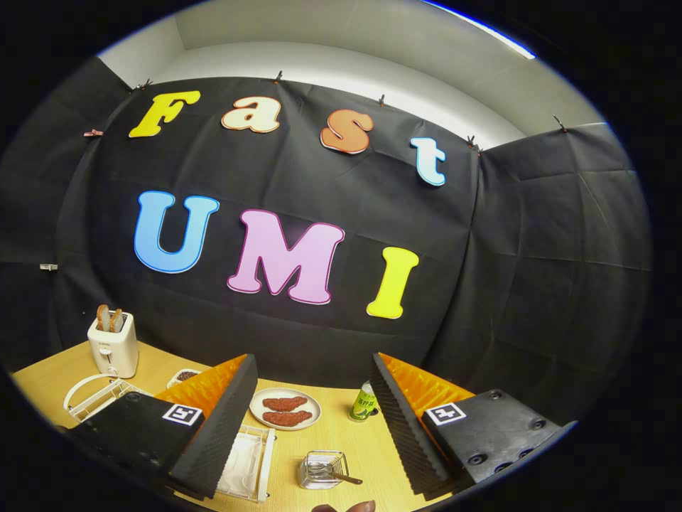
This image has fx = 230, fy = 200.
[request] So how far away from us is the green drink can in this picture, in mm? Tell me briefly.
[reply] 481 mm, roughly.
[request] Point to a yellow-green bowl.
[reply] I don't see a yellow-green bowl.
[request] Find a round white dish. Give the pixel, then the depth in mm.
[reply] (285, 408), 479 mm
